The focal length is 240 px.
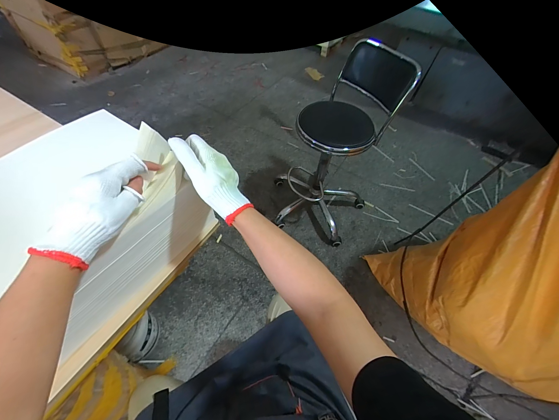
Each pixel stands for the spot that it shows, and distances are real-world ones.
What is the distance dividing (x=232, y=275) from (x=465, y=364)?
1.164 meters

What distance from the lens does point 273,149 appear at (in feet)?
6.040

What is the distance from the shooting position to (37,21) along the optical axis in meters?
1.809

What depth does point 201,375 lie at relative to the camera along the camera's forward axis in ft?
2.065

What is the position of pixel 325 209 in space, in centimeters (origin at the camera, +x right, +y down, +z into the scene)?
(27.0, -0.2, 140.0)

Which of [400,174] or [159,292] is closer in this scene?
[159,292]

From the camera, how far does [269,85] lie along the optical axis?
229.1 cm

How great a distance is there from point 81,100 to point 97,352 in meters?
2.341

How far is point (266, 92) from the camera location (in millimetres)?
2220

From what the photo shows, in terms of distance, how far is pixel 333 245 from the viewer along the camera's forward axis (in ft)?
4.597

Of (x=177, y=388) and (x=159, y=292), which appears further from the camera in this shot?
(x=177, y=388)

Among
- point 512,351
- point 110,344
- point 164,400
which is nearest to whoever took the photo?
point 110,344

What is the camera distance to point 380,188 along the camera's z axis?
1684 millimetres

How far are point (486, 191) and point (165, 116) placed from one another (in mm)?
2492

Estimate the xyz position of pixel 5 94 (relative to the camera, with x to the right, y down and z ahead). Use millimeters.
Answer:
(-822, -346, 720)

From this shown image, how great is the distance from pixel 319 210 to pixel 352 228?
232mm

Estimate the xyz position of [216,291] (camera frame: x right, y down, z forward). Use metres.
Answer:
(-0.320, 0.413, 1.216)

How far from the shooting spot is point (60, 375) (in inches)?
13.22

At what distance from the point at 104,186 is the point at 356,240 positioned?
134.4 centimetres

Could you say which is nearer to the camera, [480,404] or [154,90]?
[480,404]

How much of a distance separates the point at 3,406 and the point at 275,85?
2.496 m

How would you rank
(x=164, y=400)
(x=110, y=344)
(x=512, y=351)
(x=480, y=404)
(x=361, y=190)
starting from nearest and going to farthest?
(x=110, y=344), (x=164, y=400), (x=512, y=351), (x=480, y=404), (x=361, y=190)

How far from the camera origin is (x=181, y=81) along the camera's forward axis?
2.148 meters
